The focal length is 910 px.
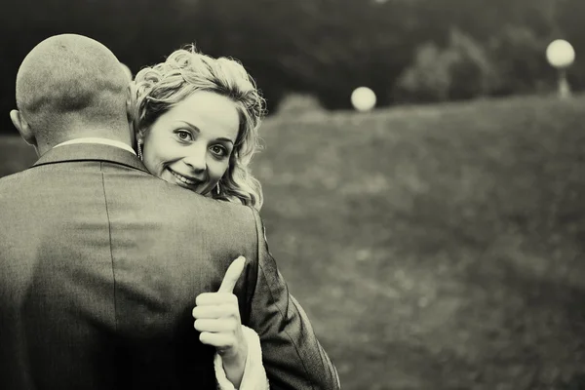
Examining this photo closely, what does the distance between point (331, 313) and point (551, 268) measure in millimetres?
2417

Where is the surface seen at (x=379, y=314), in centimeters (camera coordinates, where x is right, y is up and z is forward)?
(87, -119, 909)

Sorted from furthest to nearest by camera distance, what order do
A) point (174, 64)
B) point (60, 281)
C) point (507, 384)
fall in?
point (507, 384) → point (174, 64) → point (60, 281)

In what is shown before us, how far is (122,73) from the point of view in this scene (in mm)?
2139

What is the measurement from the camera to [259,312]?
212 cm

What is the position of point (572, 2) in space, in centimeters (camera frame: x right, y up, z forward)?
(383, 263, 1245)

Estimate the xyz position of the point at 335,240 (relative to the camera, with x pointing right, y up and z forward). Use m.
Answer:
(0.47, -0.49, 9.83)

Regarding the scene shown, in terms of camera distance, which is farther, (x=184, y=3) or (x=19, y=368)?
(x=184, y=3)

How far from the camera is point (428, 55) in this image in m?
12.0

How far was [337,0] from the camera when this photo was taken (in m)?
12.1

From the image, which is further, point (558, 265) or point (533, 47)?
point (533, 47)

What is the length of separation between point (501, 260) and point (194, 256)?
8040 mm

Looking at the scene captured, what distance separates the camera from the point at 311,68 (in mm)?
11797

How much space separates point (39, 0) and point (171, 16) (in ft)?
5.34

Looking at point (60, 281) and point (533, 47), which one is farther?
point (533, 47)

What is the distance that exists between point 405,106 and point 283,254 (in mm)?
3320

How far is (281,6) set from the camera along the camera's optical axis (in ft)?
39.2

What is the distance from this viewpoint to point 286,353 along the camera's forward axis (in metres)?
2.12

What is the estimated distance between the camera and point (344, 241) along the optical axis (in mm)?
9805

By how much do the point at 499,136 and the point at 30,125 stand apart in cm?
923

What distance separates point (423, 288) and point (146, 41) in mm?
4730

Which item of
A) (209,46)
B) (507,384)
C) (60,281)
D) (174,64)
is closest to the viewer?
(60,281)

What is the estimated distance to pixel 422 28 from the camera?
481 inches
